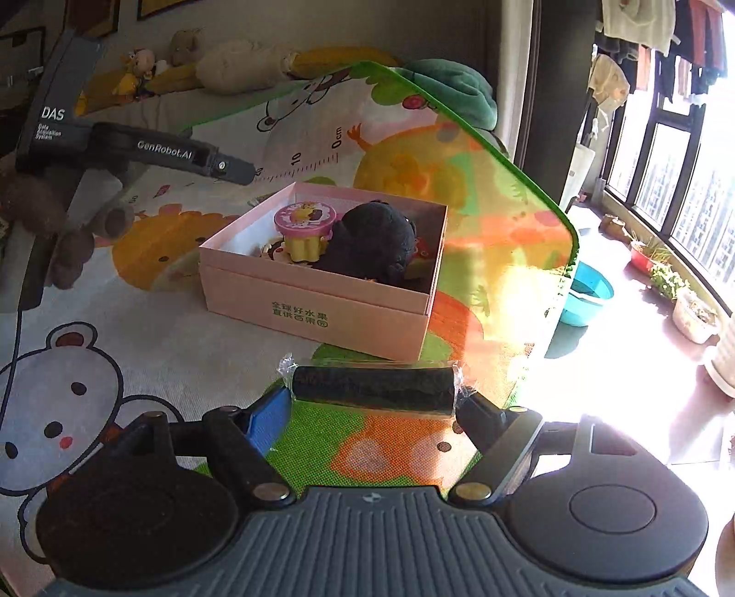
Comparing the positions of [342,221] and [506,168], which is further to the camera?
[506,168]

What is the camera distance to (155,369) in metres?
0.238

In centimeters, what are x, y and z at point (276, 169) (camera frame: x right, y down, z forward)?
(-19.2, -28.4, 63.6)

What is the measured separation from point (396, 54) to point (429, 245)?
1154mm

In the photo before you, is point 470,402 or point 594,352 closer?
point 470,402

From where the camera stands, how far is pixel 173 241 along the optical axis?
40.6cm

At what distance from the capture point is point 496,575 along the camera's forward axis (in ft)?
0.118

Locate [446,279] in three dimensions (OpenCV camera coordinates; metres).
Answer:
(0.082, -0.032, 0.370)

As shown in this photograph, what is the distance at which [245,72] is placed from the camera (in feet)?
3.068

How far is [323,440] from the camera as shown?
21.2 centimetres

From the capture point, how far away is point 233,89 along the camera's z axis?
3.244 feet

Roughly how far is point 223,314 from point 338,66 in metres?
1.075

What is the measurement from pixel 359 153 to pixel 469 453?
0.491 metres

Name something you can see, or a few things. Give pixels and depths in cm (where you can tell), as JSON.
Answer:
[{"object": "pink cardboard box", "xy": [322, 299], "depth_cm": 25.3}, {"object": "blue basin", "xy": [588, 294]}, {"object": "glittery pink lid", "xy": [306, 225], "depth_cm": 28.5}, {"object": "black plush", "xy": [372, 244], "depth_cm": 26.8}, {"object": "play mat", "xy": [138, 331], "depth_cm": 26.9}]

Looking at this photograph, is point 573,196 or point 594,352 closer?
point 594,352

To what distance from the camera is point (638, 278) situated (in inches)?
66.81

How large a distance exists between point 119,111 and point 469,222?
1.778 m

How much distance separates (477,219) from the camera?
1.426 ft
